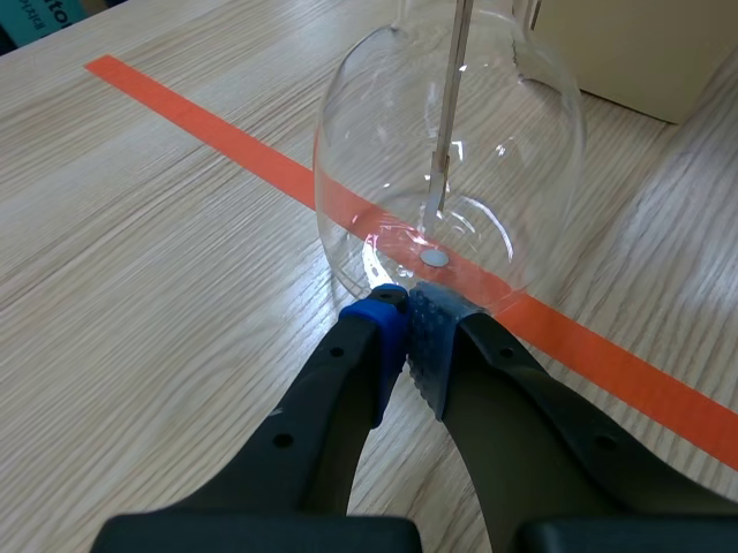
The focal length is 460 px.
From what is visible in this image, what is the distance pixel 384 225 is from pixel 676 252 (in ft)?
0.429

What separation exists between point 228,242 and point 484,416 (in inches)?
5.83

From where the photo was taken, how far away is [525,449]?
0.091 meters

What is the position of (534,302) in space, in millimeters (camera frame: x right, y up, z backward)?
(66, -7, -186)

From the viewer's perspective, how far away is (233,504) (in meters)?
0.066

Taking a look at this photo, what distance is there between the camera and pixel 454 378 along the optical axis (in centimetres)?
12.3

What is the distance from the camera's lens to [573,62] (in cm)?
25.8

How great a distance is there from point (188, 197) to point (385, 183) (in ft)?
0.327

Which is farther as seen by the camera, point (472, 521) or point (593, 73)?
point (593, 73)

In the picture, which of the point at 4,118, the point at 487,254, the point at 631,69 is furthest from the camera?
the point at 4,118

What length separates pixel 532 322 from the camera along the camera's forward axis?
0.594 ft

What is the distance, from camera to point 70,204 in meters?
0.229

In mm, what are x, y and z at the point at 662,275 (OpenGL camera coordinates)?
(124, 4, -192)

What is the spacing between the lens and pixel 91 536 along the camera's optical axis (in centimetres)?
14.4

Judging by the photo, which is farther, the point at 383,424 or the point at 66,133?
the point at 66,133

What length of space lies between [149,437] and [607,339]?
0.175 metres

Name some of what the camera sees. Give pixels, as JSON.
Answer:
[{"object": "flask", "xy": [450, 173]}]

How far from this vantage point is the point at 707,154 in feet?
0.767
